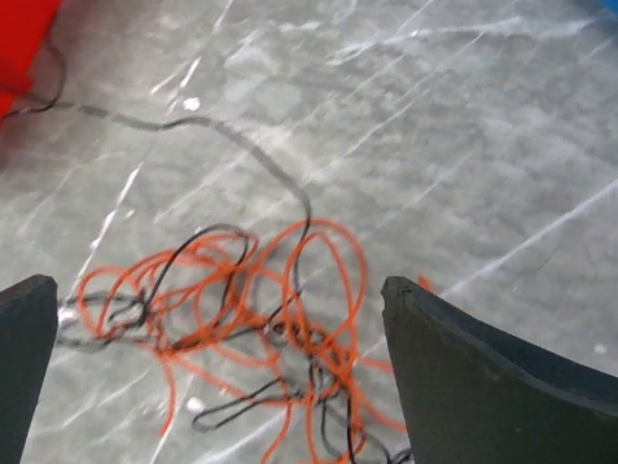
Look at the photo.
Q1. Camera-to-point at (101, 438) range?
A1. 26.9 cm

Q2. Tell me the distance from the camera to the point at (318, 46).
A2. 25.6 cm

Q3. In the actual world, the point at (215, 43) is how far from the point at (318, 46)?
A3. 5.0 cm

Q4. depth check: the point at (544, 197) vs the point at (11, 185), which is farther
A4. the point at (11, 185)

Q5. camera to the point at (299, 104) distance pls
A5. 25.7 cm

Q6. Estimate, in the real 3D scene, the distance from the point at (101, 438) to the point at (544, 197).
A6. 23.1 cm

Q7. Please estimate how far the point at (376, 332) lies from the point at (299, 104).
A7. 10.7 cm

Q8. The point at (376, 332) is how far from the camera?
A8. 25.0 cm

